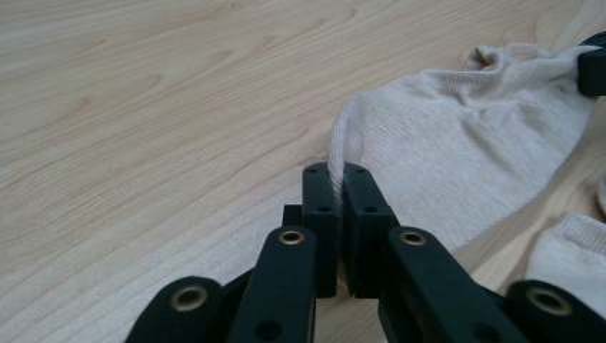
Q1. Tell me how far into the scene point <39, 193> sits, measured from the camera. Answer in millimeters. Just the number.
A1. 141

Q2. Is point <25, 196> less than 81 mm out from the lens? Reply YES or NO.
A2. NO

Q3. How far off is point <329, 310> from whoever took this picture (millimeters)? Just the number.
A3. 114

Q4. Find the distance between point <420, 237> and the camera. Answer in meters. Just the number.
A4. 0.070

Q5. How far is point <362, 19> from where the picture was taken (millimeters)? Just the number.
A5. 252

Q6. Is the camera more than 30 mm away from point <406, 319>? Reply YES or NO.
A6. YES

